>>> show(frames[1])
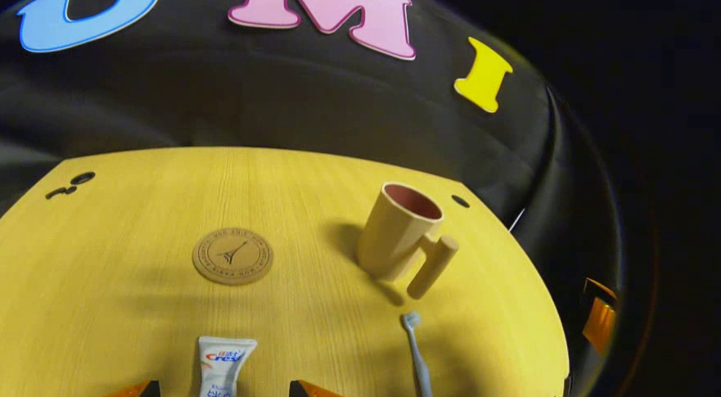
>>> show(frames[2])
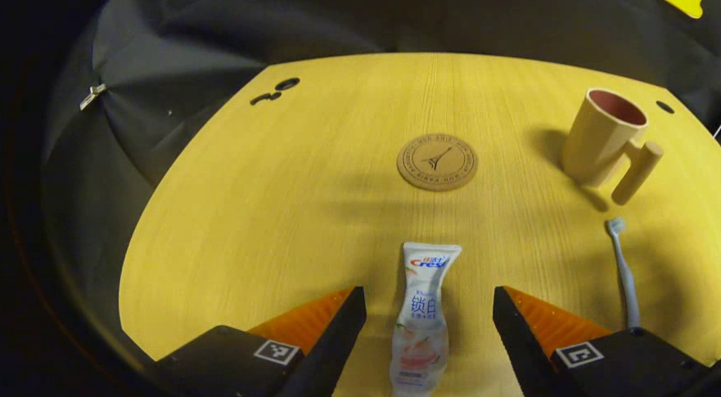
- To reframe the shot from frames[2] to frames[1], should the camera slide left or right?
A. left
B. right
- B.
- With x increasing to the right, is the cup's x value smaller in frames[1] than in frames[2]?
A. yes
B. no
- A.
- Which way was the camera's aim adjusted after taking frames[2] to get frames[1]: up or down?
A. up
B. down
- A.
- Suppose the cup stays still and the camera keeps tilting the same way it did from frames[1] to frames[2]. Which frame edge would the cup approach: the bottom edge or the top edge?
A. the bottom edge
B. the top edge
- B.
